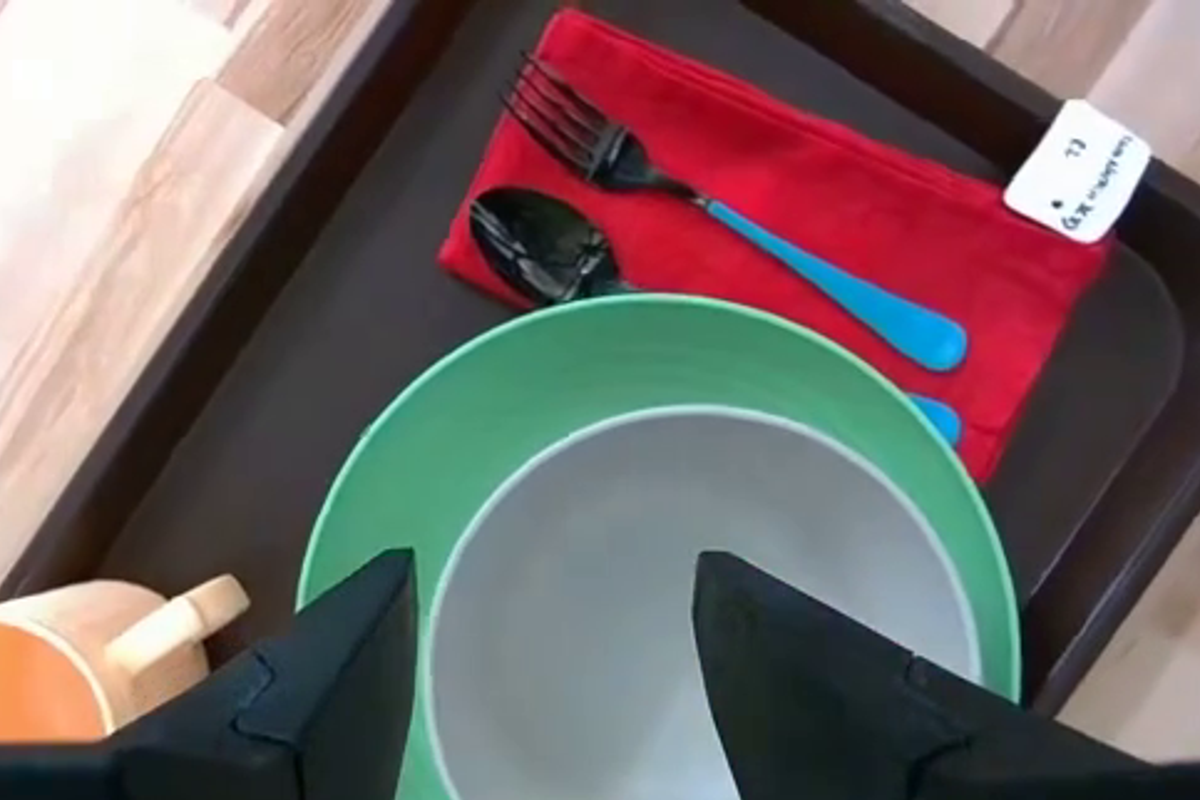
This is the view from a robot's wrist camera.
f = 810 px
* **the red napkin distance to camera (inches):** 12
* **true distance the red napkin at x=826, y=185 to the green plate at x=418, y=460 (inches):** 7
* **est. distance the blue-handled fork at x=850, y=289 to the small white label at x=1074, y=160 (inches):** 3
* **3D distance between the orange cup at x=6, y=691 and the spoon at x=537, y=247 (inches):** 9
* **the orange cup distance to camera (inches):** 10
